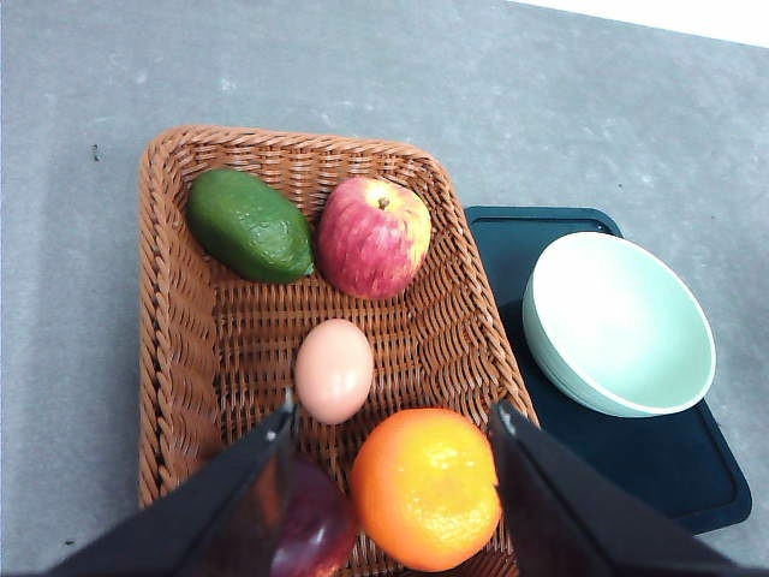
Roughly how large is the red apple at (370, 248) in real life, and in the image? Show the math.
Actual size ≈ 7.5 cm
Edge pixels: (358, 296), (387, 182)
Size in pixels = √((387 − 358)² + (296 − 182)²) = 118 px
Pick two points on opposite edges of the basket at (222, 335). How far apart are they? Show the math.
Actual size ≈ 19.8 cm
Edge pixels: (141, 316), (498, 316)
Size in pixels = 498 − 141 = 357 px
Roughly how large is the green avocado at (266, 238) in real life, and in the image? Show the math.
Actual size ≈ 8.5 cm
Edge pixels: (191, 186), (312, 270)
Size in pixels = √((312 − 191)² + (270 − 186)²) = 147 px
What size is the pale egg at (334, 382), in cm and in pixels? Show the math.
Actual size ≈ 5.8 cm
Edge pixels: (334, 320), (334, 423)
Size in pixels = 423 − 320 = 103 px
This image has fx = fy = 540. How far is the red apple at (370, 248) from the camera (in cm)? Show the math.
Depth = focal length × actual size / size in pixels = 540 × 7.5 / 118 = 34.3 cm
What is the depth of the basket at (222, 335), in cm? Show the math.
Depth = focal length × actual size / size in pixels = 540 × 19.8 / 357 = 29.9 cm
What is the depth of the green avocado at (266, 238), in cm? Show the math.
Depth = focal length × actual size / size in pixels = 540 × 8.5 / 147 = 31.2 cm
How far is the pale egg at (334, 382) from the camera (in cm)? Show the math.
Depth = focal length × actual size / size in pixels = 540 × 5.8 / 103 = 30.4 cm
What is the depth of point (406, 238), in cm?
32.6
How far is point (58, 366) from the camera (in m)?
0.30
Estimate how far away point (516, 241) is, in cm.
46.3
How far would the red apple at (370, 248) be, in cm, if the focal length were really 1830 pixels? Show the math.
Depth = focal length × actual size / size in pixels = 1830 × 7.5 / 118 = 116.3 cm
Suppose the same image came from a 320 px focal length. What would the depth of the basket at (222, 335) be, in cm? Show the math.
Depth = focal length × actual size / size in pixels = 320 × 19.8 / 357 = 17.7 cm
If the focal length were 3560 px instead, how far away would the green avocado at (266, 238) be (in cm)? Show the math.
Depth = focal length × actual size / size in pixels = 3560 × 8.5 / 147 = 205.9 cm
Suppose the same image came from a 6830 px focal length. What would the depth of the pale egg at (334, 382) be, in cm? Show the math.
Depth = focal length × actual size / size in pixels = 6830 × 5.8 / 103 = 384.6 cm
